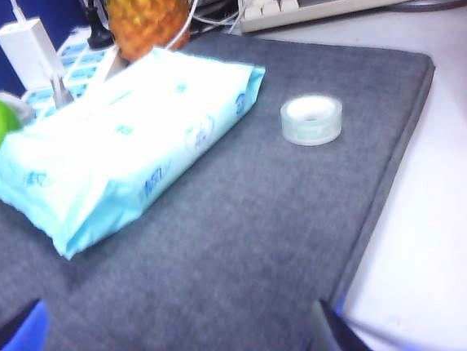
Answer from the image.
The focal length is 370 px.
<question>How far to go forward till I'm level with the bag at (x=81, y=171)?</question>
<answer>approx. 138 mm</answer>
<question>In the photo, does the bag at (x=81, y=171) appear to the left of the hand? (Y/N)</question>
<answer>Y</answer>
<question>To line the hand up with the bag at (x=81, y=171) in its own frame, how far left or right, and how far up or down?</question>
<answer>left 76 mm; down 44 mm</answer>
